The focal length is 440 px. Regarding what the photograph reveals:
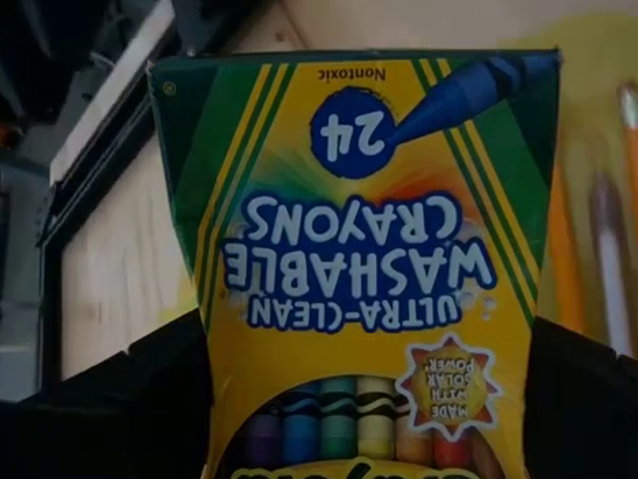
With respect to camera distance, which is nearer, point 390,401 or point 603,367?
point 603,367

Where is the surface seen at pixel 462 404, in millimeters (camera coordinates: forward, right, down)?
(90, 30, 34)

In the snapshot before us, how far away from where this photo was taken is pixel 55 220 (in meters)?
0.524

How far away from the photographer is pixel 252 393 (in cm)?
9.0

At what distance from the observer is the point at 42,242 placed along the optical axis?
1.742 feet

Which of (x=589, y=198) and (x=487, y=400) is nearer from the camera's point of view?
(x=487, y=400)

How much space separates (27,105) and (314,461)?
0.161 m

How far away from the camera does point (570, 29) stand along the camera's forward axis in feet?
0.626

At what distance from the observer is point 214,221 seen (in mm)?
87

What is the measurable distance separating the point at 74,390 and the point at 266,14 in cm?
35.9

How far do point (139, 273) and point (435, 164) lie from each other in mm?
358

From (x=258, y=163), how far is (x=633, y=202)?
145mm

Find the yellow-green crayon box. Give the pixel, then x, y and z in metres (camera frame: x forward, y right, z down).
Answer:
(361, 240), at (0.087, 0.008, 0.000)

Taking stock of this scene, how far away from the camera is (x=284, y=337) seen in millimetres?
89

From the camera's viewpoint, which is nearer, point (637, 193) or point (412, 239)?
point (412, 239)

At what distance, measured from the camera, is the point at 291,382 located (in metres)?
0.090

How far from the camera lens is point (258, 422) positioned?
0.295 feet

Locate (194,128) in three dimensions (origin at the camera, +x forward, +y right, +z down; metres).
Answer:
(0.085, -0.024, -0.021)
